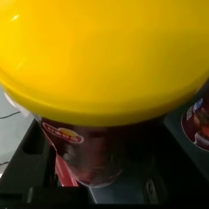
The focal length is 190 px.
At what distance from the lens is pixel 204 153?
0.790 ft

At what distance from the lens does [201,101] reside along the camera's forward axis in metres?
0.224

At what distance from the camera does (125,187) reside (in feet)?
0.700

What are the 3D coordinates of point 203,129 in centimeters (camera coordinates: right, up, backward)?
(10.6, -2.8, -22.6)

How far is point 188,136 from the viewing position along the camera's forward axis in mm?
251

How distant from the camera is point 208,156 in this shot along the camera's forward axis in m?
0.239

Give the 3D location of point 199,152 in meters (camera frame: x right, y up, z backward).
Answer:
(0.109, -0.057, -0.242)

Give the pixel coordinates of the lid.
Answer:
(104, 52)

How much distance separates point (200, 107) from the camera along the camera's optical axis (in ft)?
0.737

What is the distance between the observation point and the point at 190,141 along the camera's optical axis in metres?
0.250

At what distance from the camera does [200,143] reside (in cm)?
24.1
